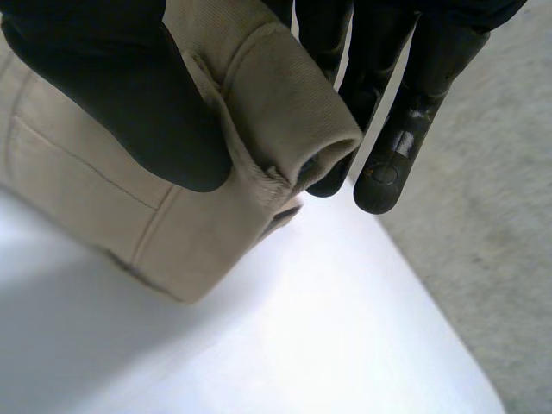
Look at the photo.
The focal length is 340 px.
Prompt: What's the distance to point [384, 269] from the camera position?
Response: 55.2 cm

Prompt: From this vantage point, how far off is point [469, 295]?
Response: 61.3 cm

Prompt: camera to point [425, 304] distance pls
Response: 59.8 cm

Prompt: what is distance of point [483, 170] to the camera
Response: 57.9 cm

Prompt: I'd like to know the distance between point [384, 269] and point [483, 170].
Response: 24.5 cm

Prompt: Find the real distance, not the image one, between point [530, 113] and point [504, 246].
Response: 22.2 cm

